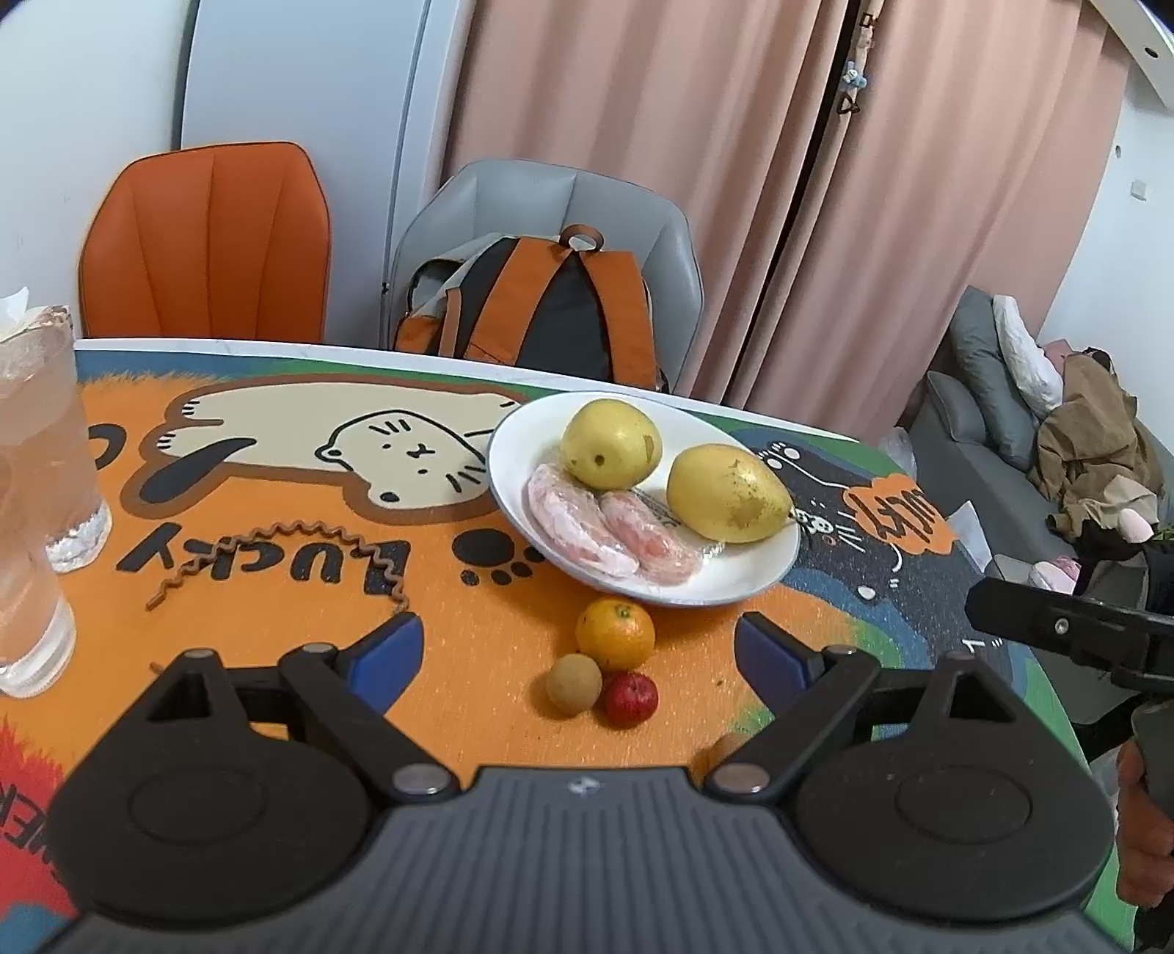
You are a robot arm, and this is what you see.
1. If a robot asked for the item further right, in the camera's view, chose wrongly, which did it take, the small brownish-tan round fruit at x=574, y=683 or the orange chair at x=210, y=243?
The orange chair
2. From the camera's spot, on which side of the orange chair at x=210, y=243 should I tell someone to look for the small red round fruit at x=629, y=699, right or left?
Right
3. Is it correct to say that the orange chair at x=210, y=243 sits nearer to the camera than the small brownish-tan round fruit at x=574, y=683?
No
